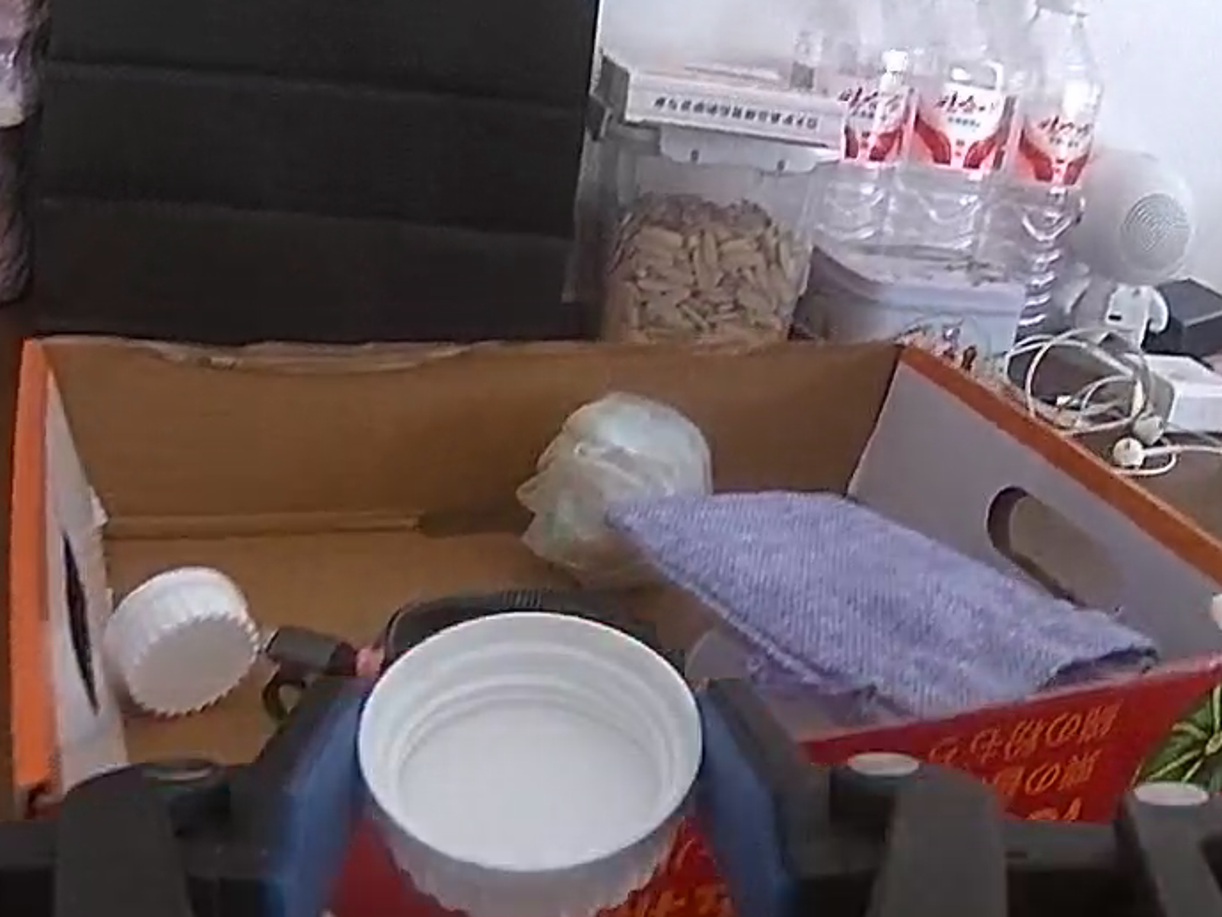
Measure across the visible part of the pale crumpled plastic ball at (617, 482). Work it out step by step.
Physical size ~ 6.6 cm
Opposite edges: (558, 568), (670, 407)
Size in the image = sqrt((670 - 558)**2 + (568 - 407)**2) = 196 px
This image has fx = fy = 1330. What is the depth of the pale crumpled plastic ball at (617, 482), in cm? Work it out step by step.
Depth = focal length * physical size / size in the image = 1330 * 6.6 / 196 = 44.8 cm
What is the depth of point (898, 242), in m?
0.715
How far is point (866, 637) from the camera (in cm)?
32.2
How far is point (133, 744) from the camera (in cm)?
32.4
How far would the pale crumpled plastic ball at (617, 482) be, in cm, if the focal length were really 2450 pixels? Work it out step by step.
Depth = focal length * physical size / size in the image = 2450 * 6.6 / 196 = 82.5 cm
